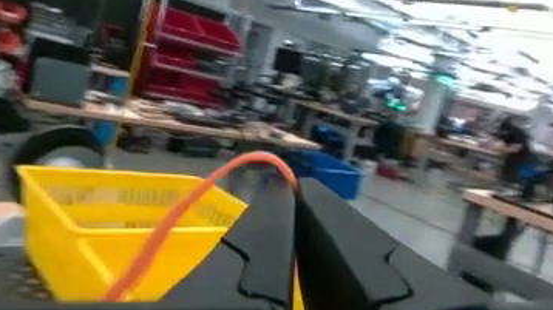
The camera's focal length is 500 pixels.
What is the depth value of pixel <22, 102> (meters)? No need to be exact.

2.00 m

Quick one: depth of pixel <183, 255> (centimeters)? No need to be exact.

30 cm

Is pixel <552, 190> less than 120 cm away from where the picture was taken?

No

